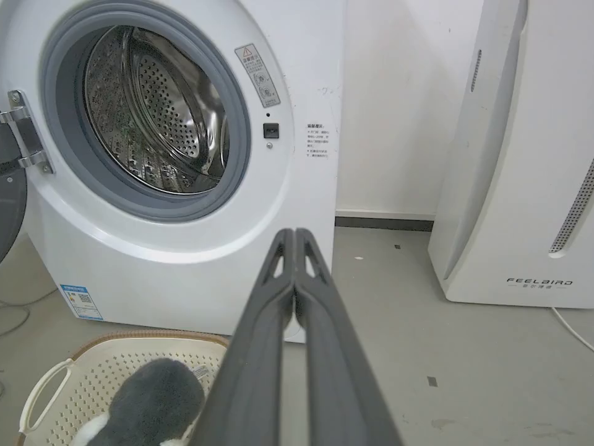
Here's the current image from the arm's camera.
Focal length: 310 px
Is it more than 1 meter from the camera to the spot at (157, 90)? no
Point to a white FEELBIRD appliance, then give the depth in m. (563, 154), 0.52 meters
